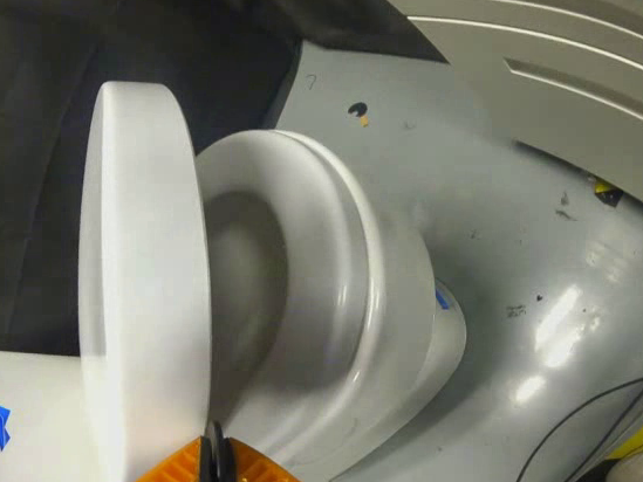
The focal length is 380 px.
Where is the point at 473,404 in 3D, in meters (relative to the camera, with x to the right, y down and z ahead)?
(0.252, 0.271, 0.514)

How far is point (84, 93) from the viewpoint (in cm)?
80.3

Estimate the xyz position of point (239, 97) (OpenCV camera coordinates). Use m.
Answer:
(-0.219, -0.501, 1.070)

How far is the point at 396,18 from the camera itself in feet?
2.305

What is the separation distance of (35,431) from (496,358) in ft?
2.156

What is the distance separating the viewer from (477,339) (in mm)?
552

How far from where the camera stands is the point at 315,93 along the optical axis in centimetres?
96.4

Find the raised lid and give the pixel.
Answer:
[144,280]

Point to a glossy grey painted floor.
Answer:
(515, 233)

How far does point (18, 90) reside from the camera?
2.257 feet

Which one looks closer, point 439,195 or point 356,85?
point 439,195

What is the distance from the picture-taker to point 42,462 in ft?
0.954

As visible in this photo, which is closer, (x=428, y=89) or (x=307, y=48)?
(x=428, y=89)

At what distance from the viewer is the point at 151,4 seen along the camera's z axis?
0.803 m

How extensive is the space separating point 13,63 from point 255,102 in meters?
0.721

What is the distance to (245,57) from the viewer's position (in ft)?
3.385

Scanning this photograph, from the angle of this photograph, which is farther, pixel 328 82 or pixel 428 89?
pixel 328 82

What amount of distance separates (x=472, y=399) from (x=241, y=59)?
1127 mm

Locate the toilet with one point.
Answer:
(328,315)

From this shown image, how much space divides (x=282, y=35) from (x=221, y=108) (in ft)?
1.122
